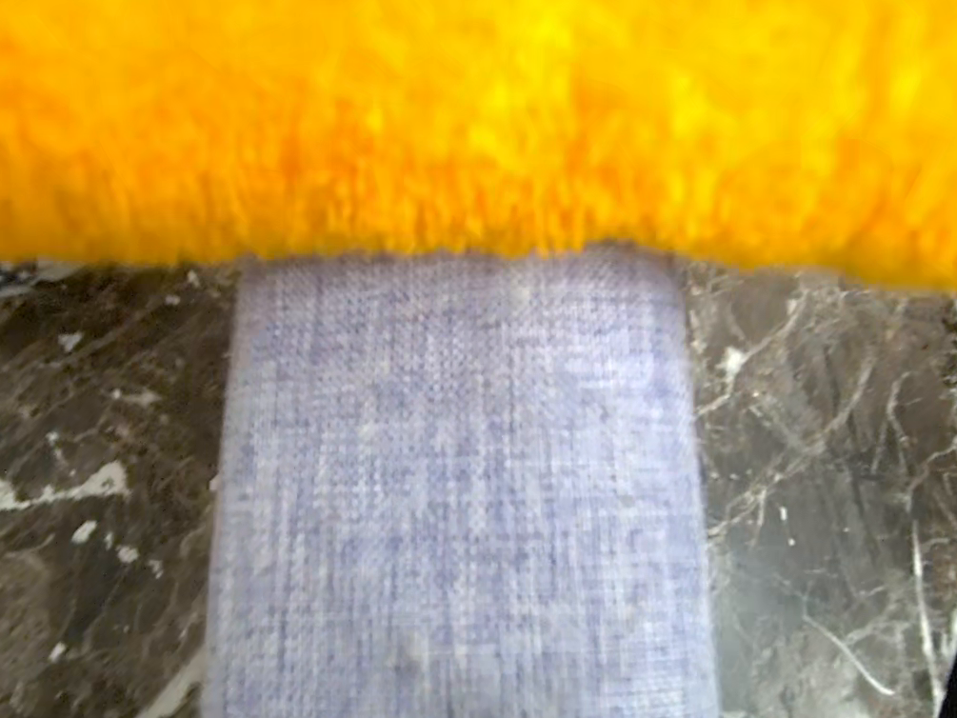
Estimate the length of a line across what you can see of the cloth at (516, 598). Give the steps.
True size ≈ 5.7 cm
Edges: (209, 598), (708, 598)
Size in pixels = 708 − 209 = 499 px
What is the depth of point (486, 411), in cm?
7.2
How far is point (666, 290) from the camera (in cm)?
8.0
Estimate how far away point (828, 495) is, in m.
0.180
